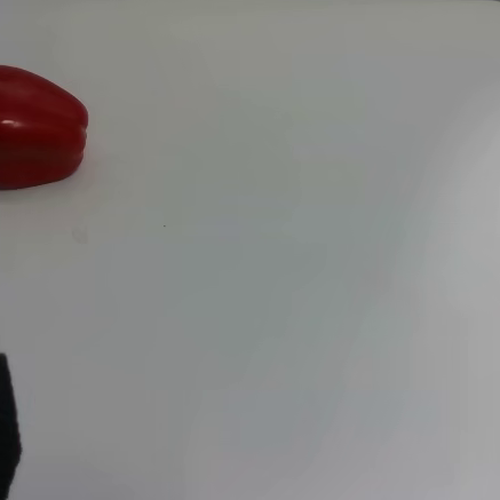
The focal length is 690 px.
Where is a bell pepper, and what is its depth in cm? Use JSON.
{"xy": [16, 125], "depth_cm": 45.5}
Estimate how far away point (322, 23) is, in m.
0.66
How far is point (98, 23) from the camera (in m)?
0.63
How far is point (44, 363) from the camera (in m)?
0.41
